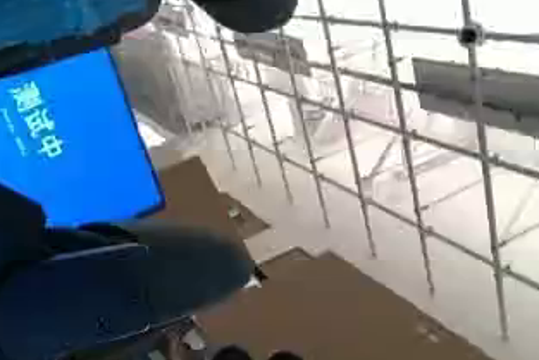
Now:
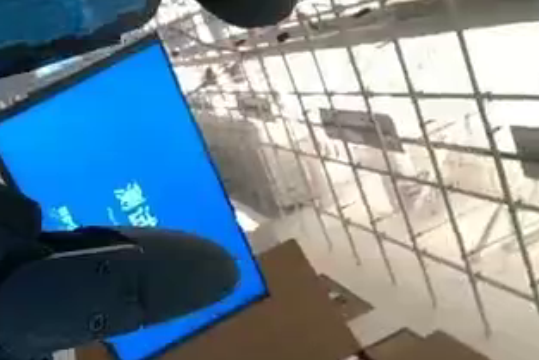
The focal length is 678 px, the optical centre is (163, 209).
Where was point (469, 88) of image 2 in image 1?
[377, 17]
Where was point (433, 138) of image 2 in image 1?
[339, 65]
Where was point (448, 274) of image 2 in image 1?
[342, 198]
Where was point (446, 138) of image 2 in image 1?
[352, 65]
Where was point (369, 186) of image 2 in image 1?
[275, 109]
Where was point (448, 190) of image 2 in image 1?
[349, 117]
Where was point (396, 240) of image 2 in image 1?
[297, 162]
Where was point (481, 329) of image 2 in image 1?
[367, 251]
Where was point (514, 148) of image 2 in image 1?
[413, 80]
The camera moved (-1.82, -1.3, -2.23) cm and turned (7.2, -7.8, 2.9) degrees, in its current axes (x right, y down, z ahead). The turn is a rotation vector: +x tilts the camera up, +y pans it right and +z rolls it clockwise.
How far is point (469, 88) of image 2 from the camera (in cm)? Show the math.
Match in image 1: (377, 17)
Lens distortion: small
Without the rotation = (377, 17) rotated by (-7.2, 7.8, -2.9) degrees = (467, 86)
Shift in x = 467 - 469 = -2 px, too small to triangulate
Depth by eye ≈ 360.1 cm
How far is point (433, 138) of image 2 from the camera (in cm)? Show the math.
Match in image 1: (339, 65)
Lens distortion: small
Without the rotation = (339, 65) rotated by (-7.2, 7.8, -2.9) degrees = (432, 137)
Shift in x = 432 - 433 = -1 px, too small to triangulate
Depth by eye ≈ 406.7 cm
